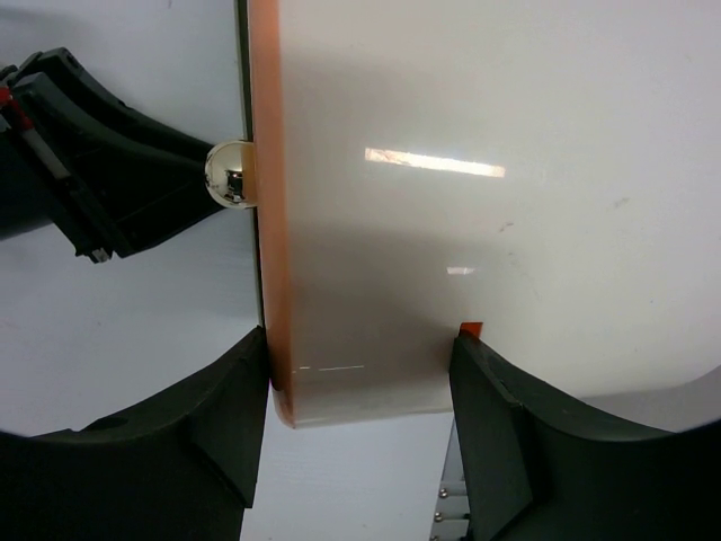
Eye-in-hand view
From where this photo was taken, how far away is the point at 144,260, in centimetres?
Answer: 33.8 centimetres
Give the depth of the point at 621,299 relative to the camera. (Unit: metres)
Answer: 0.149 metres
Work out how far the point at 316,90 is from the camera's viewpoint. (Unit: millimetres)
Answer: 105 millimetres
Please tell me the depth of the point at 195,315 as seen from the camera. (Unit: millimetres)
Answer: 354 millimetres
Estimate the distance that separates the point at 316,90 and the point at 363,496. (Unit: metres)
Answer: 0.409 metres
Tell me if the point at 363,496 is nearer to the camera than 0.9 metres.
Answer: Yes
